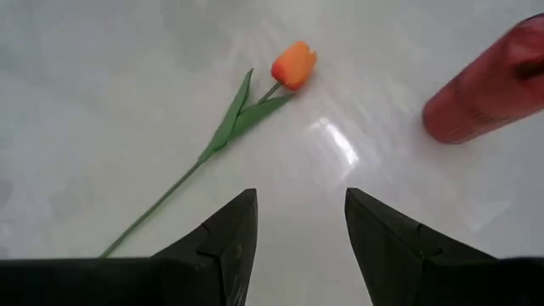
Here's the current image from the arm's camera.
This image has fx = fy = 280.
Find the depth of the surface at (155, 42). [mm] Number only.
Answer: 317
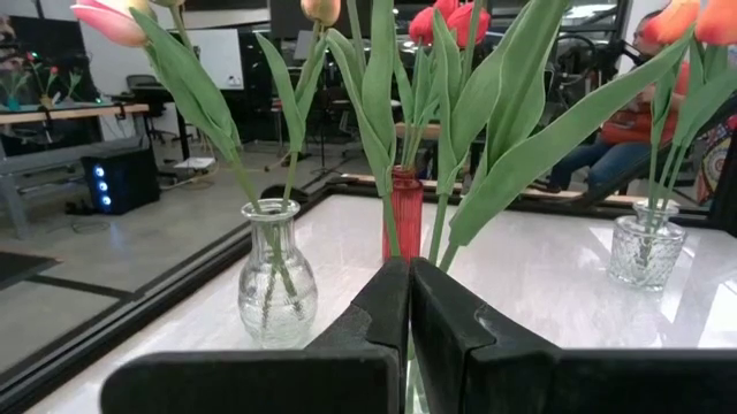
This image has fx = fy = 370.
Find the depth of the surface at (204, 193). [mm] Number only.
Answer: 3640
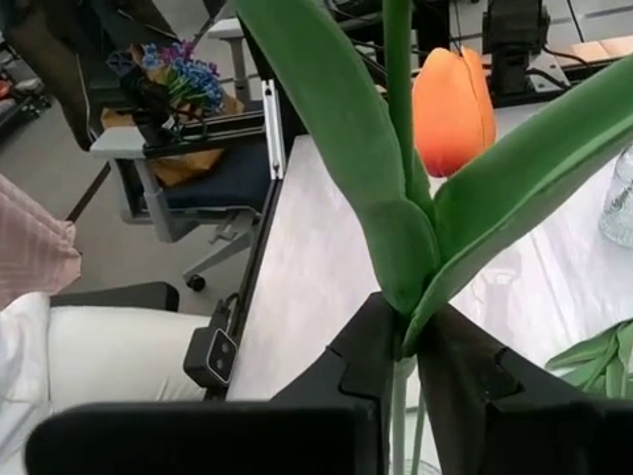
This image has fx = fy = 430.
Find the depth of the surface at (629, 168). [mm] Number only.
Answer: 372
